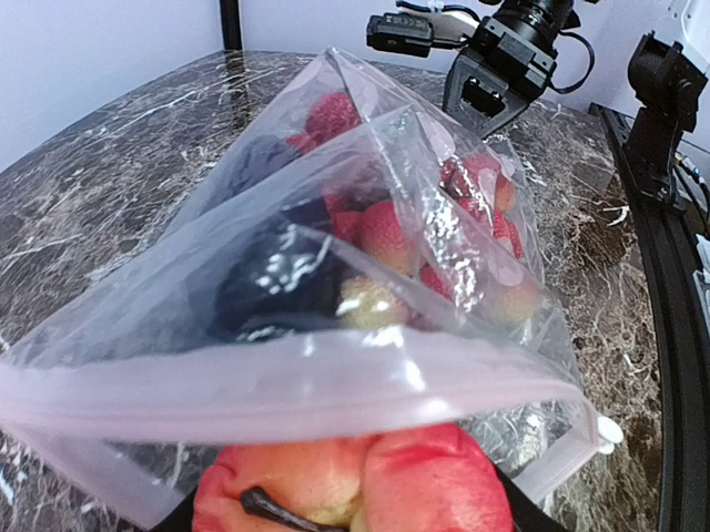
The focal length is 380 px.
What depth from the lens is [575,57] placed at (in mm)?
479

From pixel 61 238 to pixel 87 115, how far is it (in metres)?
0.323

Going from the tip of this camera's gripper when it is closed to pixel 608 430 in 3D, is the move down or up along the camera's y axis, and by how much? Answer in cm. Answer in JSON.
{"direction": "down", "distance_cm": 3.0}

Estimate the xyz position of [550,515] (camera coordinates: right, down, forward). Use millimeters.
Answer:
(54, 65, 75)

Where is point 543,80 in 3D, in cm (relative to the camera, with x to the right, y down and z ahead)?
(14.2, -13.5, 22.5)

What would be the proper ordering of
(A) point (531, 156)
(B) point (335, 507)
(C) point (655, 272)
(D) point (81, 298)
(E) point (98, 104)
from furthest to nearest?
(E) point (98, 104), (A) point (531, 156), (C) point (655, 272), (D) point (81, 298), (B) point (335, 507)

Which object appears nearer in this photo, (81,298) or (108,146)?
(81,298)

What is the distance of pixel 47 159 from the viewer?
1.181 feet

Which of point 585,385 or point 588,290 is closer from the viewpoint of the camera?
point 585,385

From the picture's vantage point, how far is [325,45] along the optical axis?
656 mm

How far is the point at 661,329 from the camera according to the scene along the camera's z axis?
7.67 inches

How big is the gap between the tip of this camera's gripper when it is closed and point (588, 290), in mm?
210

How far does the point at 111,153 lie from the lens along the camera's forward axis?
352 mm

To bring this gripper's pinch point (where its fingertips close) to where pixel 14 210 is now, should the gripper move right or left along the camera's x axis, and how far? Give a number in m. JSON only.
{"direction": "left", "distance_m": 0.344}

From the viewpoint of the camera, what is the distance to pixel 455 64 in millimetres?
254

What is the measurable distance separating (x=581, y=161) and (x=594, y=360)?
0.872 feet

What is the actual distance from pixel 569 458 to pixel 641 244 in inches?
8.57

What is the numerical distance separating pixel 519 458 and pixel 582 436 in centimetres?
3.8

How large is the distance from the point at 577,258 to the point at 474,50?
0.175m

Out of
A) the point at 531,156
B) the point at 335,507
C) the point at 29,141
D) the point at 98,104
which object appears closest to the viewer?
the point at 335,507

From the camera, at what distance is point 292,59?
58.0 centimetres

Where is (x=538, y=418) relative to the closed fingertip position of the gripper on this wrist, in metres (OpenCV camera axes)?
(0.090, 0.018, 0.064)

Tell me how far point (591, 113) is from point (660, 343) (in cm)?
48.6

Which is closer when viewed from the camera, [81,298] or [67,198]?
[81,298]

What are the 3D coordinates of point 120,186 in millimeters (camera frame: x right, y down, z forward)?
(-207, -74, 304)

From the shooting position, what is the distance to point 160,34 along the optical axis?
545 millimetres

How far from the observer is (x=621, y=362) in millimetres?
181
